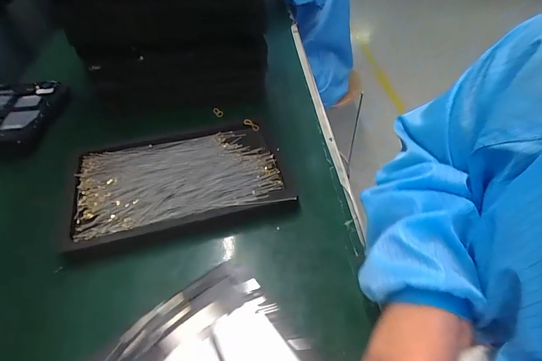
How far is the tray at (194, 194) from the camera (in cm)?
39.5
